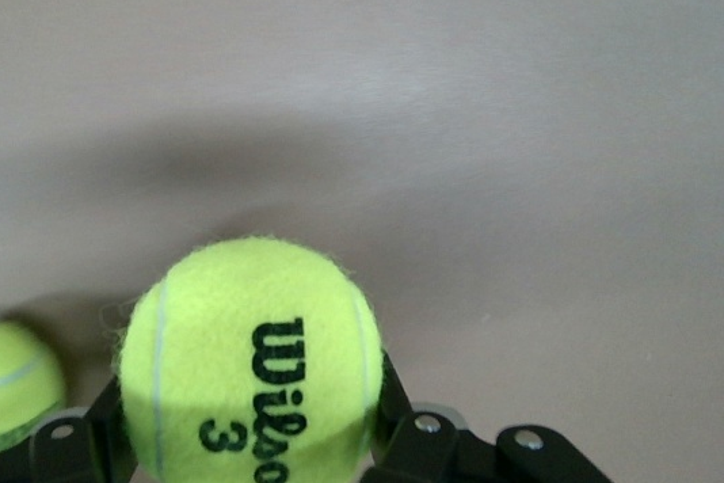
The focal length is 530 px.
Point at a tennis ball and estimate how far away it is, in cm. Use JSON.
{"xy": [252, 358], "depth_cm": 11.6}
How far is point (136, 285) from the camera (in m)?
0.23
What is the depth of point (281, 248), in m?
0.13
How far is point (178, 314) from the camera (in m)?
0.12
